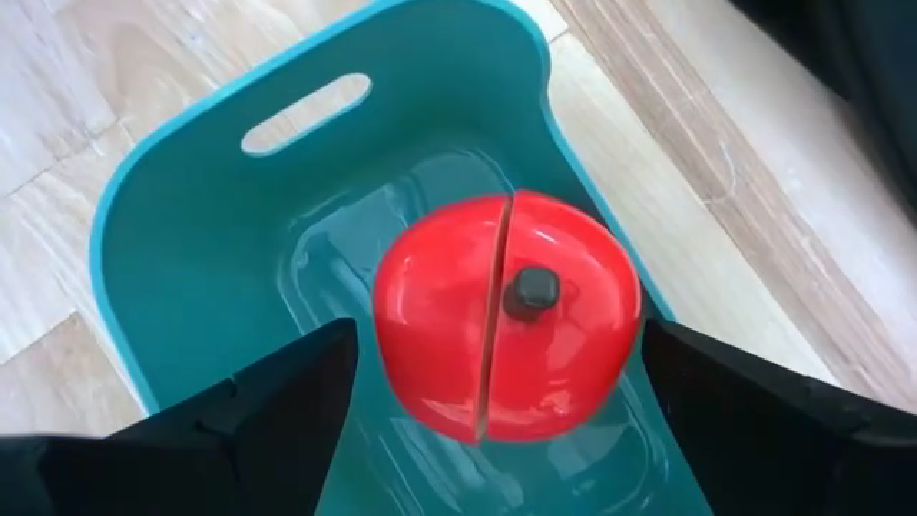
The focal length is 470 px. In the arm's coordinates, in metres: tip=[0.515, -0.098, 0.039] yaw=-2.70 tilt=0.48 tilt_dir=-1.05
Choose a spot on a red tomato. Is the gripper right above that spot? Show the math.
Red tomato: pixel (500, 337)
Spot straight below the gripper: (505, 343)
Offset right in the picture ≈ -0.002 m
Offset up in the picture ≈ 0.002 m
Picture right, in the arm's axes = (cos(yaw), sin(yaw)) = (cos(-2.70), sin(-2.70)) = (-0.904, -0.427)
Picture up, in the arm's axes = (-sin(yaw), cos(yaw)) = (0.427, -0.904)
Move = offset right × picture right + offset up × picture up = -0.002 × (-0.904, -0.427) + 0.002 × (0.427, -0.904) = (0.003, -0.001) m
Goal = tip + move = (0.515, -0.098) + (0.003, -0.001) = (0.518, -0.099) m
Length of the move = √(0.003² + (-0.001)²) = 0.003 m
Lined up (within 0.02 m)? 0.003 < 0.02, so yes
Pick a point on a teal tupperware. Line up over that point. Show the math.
Teal tupperware: pixel (188, 245)
Spot straight below the gripper: (505, 343)
Offset right in the picture ≈ -0.077 m
Offset up in the picture ≈ 0.023 m
Picture right, in the arm's axes = (cos(yaw), sin(yaw)) = (cos(-2.70), sin(-2.70)) = (-0.904, -0.427)
Picture up, in the arm's axes = (-sin(yaw), cos(yaw)) = (0.427, -0.904)
Move = offset right × picture right + offset up × picture up = -0.077 × (-0.904, -0.427) + 0.023 × (0.427, -0.904) = (0.079, 0.012) m
Goal = tip + move = (0.515, -0.098) + (0.079, 0.012) = (0.594, -0.086) m
Length of the move = √(0.079² + 0.012²) = 0.080 m
Lined up before the move (within 0.02 m)? 0.080 ≥ 0.02, so no
